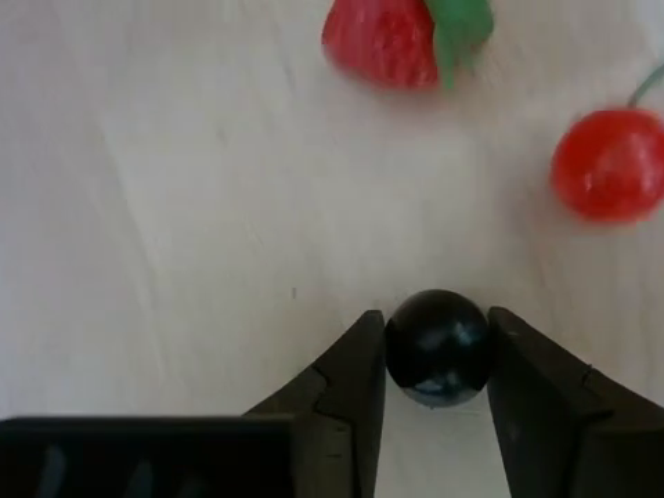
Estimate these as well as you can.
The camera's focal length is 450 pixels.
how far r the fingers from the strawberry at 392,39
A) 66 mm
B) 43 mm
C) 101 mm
A)
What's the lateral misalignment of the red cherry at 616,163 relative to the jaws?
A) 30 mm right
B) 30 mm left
A)
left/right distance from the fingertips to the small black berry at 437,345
2 mm left
